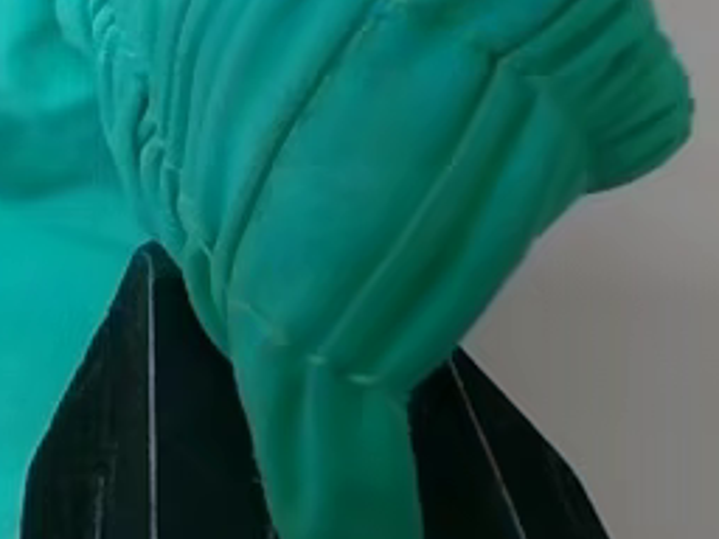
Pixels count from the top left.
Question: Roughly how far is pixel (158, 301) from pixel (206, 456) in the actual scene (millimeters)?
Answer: About 11 millimeters.

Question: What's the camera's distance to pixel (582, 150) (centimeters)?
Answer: Maybe 6.3 centimeters.

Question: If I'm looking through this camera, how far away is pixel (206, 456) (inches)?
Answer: Around 2.5 inches.

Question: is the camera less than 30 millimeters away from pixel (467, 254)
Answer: No

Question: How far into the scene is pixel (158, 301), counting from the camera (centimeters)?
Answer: It's roughly 6.9 centimeters from the lens.

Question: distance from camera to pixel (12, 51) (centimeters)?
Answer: Depth: 10.1 centimeters.

